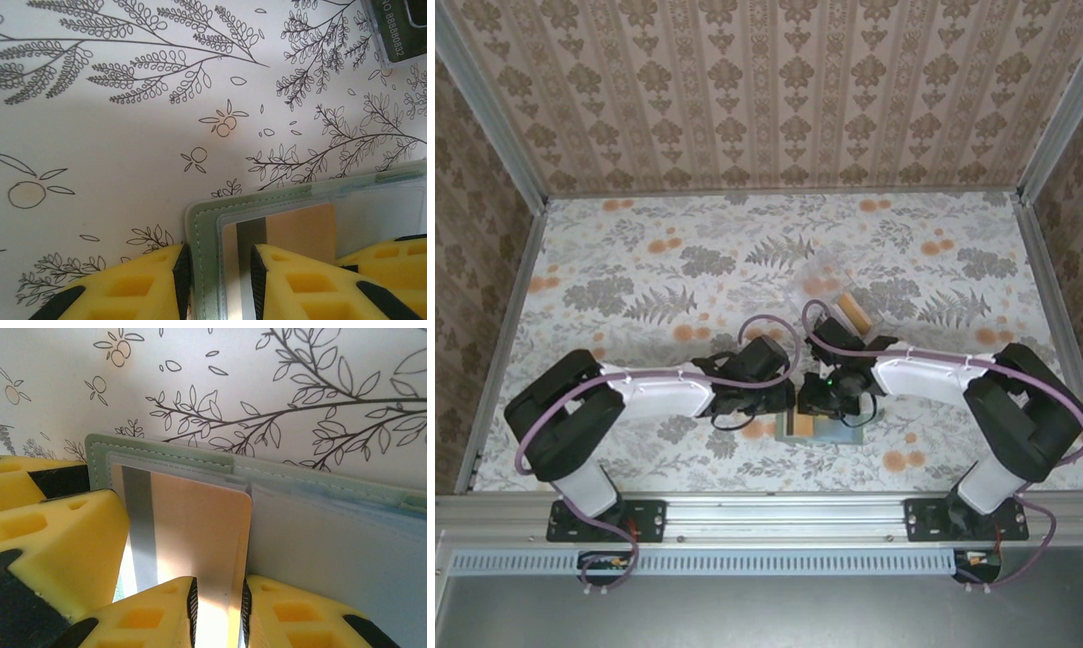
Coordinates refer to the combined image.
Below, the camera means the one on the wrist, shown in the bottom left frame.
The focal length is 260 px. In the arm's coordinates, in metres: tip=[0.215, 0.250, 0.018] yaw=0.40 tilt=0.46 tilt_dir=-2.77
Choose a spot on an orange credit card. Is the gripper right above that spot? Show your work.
Orange credit card: pixel (193, 528)
Where the gripper would land: (219, 586)
Offset right in the picture: about -0.009 m
Offset up in the picture: about 0.022 m
Picture right, in the arm's axes = (cos(yaw), sin(yaw)) = (cos(0.40), sin(0.40)) = (0.921, 0.389)
Picture up, in the arm's axes = (-sin(yaw), cos(yaw)) = (-0.389, 0.921)
Move = offset right * picture right + offset up * picture up = -0.009 * (0.921, 0.389) + 0.022 * (-0.389, 0.921) = (-0.017, 0.017) m
Target = tip + move = (0.215, 0.250) + (-0.017, 0.017) = (0.198, 0.267) m
Length of the move = sqrt((-0.017)^2 + 0.017^2) = 0.024 m
Lined up (within 0.02 m)? 0.024 >= 0.02, so no
